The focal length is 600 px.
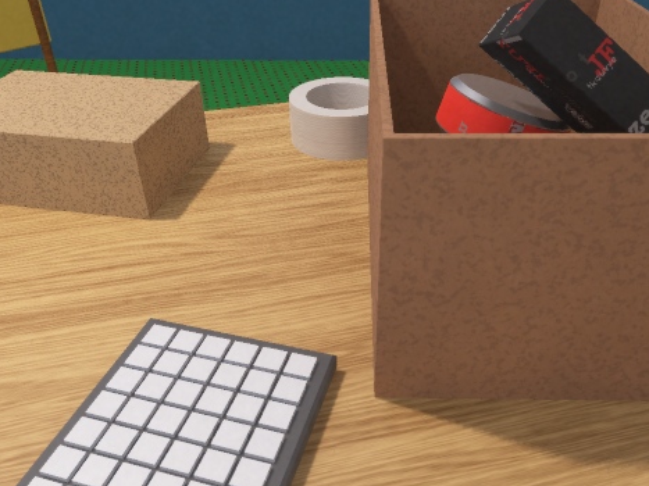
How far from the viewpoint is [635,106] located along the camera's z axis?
0.997 ft

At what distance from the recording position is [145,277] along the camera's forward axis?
0.461 m

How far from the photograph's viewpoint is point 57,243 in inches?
19.69

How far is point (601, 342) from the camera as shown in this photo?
326mm

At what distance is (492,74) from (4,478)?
1.569 feet

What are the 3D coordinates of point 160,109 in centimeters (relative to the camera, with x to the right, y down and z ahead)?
(-14.7, -12.1, 53.9)

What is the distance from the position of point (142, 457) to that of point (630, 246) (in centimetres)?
26.6

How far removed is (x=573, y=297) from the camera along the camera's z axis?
0.308 m

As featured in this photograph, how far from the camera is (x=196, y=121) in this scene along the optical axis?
59.8 cm

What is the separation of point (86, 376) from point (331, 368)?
0.154 m

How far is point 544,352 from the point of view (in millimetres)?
332

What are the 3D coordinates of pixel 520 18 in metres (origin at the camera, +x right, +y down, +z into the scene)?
(0.103, -0.119, 0.311)

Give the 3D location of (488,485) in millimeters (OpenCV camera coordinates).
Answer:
(85, 126, 310)

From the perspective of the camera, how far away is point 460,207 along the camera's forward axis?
0.280m

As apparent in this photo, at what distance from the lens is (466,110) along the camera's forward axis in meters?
0.371

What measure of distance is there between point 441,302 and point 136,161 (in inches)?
11.67
